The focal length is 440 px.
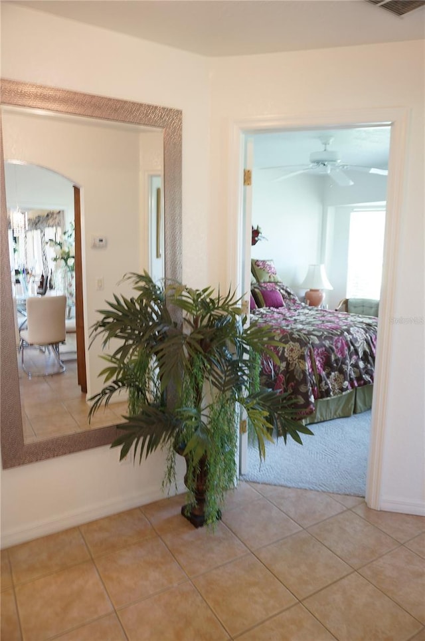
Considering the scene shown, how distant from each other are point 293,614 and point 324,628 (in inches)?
4.9

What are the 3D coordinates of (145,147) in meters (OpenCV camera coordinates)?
(-0.34, -0.88, 2.28)

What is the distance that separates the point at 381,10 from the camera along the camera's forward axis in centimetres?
186

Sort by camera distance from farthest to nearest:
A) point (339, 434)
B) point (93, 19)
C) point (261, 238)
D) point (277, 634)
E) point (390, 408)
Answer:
point (261, 238)
point (339, 434)
point (390, 408)
point (93, 19)
point (277, 634)

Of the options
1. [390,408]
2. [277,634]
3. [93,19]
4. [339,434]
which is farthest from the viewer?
[339,434]

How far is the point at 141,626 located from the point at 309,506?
3.82 ft

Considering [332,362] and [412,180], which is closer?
[412,180]

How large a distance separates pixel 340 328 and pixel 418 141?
1928 mm

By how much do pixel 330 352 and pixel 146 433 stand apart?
2.11 metres

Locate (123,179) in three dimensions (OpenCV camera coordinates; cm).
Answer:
(-45, -72, 226)

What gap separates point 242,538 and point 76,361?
4.02ft

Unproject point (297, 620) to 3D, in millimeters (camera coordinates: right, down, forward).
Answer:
(333, 1176, 1744)

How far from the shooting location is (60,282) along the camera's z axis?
7.17ft

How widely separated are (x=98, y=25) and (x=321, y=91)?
1.13 metres

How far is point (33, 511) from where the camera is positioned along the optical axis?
2.19 m

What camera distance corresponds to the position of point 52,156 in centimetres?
208

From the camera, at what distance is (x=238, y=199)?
246cm

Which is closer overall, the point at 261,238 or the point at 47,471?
the point at 47,471

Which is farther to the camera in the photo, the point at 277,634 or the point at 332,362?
the point at 332,362

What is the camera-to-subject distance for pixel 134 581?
1.93 meters

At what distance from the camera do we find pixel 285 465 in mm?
2998

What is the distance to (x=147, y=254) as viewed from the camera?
2346mm

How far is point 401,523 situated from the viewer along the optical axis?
7.83ft
